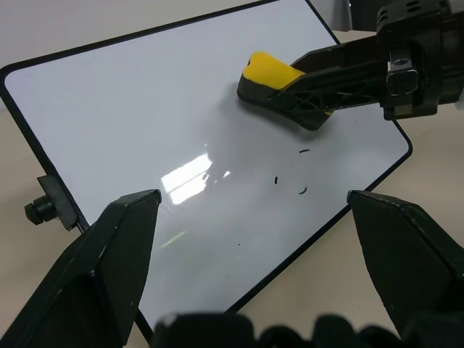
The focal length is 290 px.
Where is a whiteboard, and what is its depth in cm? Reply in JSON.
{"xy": [139, 114], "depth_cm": 19.0}
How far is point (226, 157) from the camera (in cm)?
20.0
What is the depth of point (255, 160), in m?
0.21
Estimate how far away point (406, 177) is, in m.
0.26
